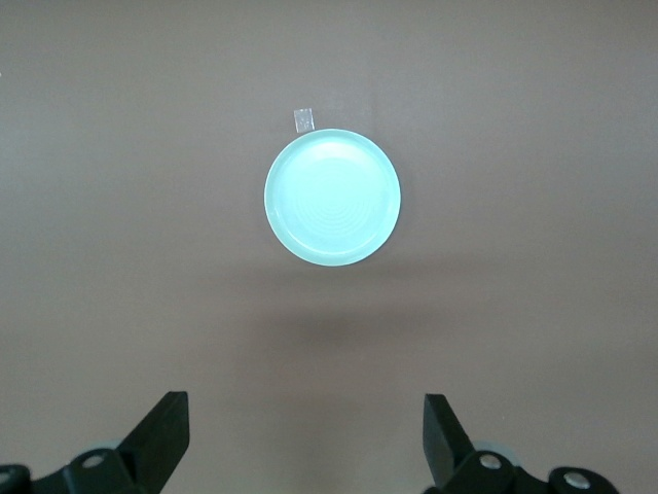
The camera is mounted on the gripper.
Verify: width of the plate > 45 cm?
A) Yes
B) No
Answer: B
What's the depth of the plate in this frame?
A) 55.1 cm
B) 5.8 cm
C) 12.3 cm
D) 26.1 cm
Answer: A
